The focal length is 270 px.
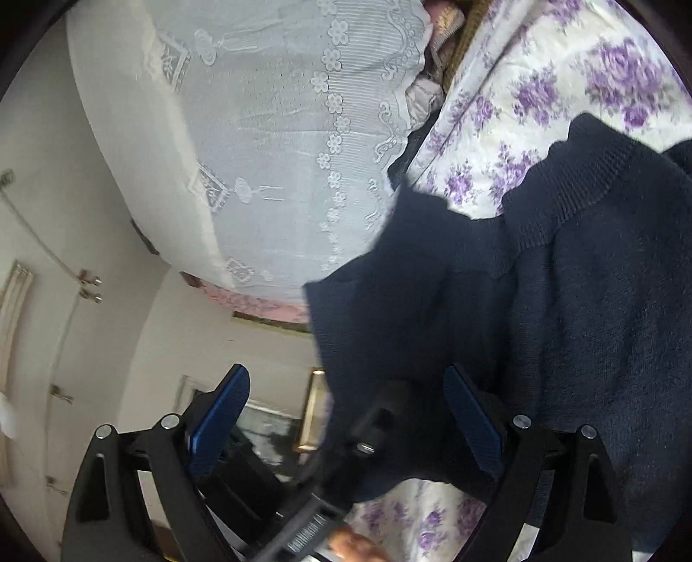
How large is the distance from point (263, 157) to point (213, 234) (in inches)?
17.86

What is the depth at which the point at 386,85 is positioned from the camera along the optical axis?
0.364 metres

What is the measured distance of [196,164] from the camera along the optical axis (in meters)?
0.616

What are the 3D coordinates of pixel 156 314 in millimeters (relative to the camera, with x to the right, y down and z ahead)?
(-1535, 170, 1722)

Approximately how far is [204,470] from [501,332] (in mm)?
178

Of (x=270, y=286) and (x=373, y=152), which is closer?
(x=373, y=152)

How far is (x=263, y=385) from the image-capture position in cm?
186.8

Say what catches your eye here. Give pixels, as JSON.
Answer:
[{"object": "sweater", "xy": [540, 311]}, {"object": "sheet", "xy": [562, 78]}]

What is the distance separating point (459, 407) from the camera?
3.74 inches

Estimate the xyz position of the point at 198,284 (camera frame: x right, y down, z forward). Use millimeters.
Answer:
(-1183, -72, 1870)

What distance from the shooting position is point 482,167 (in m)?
0.223

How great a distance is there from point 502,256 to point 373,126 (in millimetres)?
439

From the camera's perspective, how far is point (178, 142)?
543mm

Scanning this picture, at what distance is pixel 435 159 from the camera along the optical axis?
1.037 feet

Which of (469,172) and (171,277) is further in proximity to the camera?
(171,277)

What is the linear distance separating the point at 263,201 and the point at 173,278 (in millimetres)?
1634

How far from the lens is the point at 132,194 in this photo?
2.503 feet

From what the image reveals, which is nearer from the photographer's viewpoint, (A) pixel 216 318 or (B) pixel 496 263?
(B) pixel 496 263
